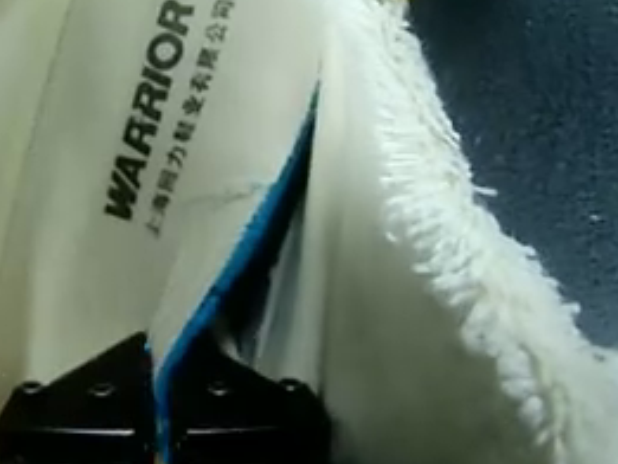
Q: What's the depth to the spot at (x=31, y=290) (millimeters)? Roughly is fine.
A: 108 mm
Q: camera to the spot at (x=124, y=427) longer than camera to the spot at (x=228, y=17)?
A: no
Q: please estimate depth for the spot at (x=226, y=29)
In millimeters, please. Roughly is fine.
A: 106 mm
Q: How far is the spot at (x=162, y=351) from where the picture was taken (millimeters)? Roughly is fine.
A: 105 mm
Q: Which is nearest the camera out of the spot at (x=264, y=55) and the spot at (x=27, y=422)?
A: the spot at (x=27, y=422)
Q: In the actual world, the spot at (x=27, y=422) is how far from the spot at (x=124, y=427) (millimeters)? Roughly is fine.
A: 17 mm
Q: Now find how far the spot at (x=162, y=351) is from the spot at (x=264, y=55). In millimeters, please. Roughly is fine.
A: 69 mm
